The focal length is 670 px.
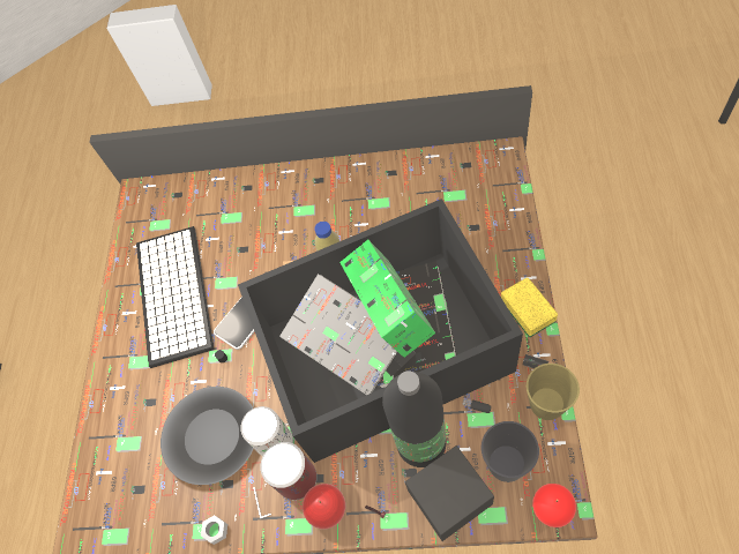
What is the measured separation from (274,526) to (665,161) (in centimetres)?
190.1

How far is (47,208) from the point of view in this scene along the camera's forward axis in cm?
260.9

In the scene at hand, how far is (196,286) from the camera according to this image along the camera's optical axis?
1384 millimetres

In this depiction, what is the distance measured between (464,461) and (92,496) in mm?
672

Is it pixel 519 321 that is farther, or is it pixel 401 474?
pixel 519 321

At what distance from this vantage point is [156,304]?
4.514ft

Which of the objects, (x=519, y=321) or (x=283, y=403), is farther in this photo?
(x=519, y=321)

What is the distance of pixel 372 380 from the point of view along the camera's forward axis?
3.697ft

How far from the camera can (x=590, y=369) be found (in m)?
2.033

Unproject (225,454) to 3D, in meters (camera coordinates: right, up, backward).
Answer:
(-0.260, -0.321, -1.218)

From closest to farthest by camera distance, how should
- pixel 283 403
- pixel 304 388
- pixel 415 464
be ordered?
pixel 283 403 < pixel 415 464 < pixel 304 388

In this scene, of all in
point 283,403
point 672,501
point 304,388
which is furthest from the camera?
point 672,501

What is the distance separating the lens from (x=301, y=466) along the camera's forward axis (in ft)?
3.555

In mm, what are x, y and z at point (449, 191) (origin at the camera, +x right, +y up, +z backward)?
(172, 184, -1442)

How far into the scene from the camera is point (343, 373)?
44.80 inches

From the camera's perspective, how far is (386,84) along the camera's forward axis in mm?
2703

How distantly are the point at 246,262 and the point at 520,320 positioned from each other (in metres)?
0.575

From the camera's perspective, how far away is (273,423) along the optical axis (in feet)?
3.649

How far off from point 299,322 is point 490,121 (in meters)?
0.627

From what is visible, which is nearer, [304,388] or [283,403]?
[283,403]

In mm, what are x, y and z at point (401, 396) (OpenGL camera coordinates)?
(44, -167, -938)

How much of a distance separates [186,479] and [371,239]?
53.8 centimetres

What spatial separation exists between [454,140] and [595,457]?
1021 mm
